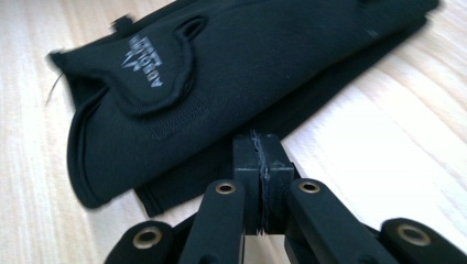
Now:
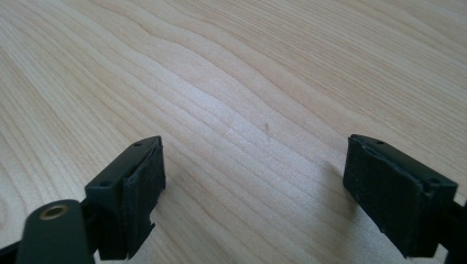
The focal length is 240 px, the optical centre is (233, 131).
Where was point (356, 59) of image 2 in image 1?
out of view
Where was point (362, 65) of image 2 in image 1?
out of view
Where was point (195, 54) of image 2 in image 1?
[411, 96]
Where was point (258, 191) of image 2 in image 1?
out of view
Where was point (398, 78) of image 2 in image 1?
out of view
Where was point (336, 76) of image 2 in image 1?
out of view
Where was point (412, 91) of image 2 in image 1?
out of view
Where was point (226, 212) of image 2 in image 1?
out of view
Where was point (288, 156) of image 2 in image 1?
out of view
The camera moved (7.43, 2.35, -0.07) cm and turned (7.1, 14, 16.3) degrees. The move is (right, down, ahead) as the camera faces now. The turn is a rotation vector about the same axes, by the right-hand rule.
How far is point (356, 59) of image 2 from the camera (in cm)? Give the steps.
In image 1: out of view, so can't triangulate
Estimated depth ≈ 13.9 cm
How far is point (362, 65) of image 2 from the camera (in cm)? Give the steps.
In image 1: out of view, so can't triangulate
Estimated depth ≈ 13.7 cm
